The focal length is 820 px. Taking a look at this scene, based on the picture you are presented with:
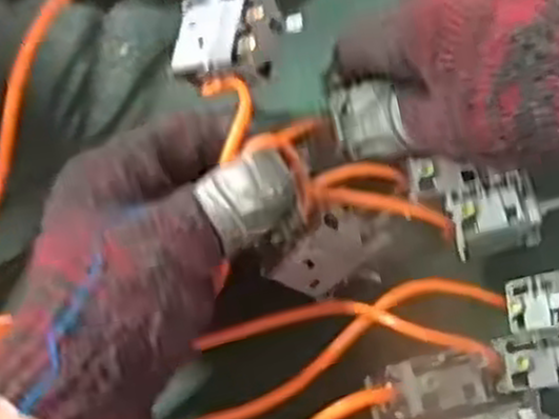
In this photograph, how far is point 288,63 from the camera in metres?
0.45

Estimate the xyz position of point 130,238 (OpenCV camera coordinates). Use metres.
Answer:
(-0.052, 0.011, 0.315)

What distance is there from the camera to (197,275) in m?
0.32

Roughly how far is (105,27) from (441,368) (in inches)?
10.32

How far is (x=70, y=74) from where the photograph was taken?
0.47 metres

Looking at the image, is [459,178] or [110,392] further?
[459,178]

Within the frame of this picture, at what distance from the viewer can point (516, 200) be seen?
0.35 metres

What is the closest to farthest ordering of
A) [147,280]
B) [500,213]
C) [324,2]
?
[147,280], [500,213], [324,2]

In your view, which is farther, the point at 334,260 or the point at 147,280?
the point at 334,260

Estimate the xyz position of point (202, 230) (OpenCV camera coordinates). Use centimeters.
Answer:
(-2.7, 0.8, 32.2)

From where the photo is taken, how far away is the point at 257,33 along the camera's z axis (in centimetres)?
36.3

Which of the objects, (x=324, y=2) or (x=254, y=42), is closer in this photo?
(x=254, y=42)

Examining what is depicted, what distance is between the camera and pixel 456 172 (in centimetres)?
36.2

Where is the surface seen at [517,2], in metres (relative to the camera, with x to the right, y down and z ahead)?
(0.092, -0.081, 0.311)

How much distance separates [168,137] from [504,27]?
138 mm

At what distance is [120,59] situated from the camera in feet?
1.54

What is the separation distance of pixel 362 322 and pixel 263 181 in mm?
76

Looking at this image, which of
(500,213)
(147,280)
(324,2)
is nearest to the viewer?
(147,280)

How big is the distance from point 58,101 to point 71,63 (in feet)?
0.07

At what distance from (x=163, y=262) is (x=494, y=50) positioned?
0.478 ft

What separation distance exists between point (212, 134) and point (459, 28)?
0.357ft

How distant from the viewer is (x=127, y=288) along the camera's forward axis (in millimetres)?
310

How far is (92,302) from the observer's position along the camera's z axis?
312mm
